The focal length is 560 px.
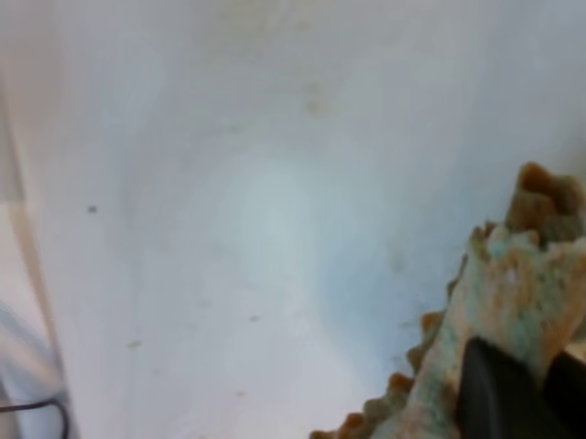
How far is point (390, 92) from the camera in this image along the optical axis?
17.3 cm

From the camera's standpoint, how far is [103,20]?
265mm

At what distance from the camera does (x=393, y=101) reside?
0.173 m

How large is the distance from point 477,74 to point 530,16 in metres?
0.019

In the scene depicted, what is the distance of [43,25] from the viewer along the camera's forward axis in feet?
0.975

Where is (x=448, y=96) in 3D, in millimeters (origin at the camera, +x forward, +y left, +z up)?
(161, -48, 40)

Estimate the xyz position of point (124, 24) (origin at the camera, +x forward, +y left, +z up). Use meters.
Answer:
(0.256, 0.072, 0.097)

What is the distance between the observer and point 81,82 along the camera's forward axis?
0.930ft

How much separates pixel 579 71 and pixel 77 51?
233 millimetres

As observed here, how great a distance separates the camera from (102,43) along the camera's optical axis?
0.267m

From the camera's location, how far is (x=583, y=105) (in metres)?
0.140

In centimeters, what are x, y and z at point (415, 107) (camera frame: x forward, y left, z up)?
(16.9, -4.0, 3.9)

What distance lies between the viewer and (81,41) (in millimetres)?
279

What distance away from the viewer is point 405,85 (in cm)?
17.0

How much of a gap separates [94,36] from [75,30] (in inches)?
0.68
